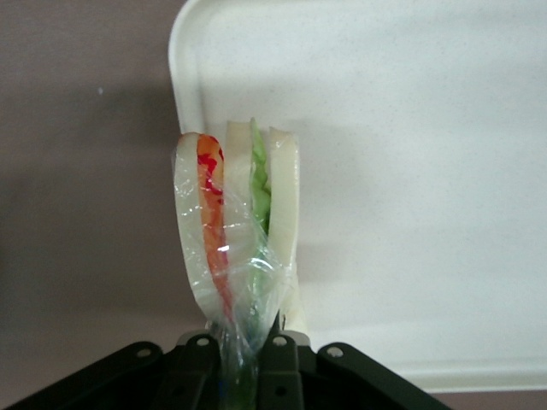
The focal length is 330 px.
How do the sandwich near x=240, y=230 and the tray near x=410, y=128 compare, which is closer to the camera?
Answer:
the sandwich
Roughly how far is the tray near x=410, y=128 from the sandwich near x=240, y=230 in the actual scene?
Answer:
0.114 meters
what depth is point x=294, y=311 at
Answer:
0.175 meters
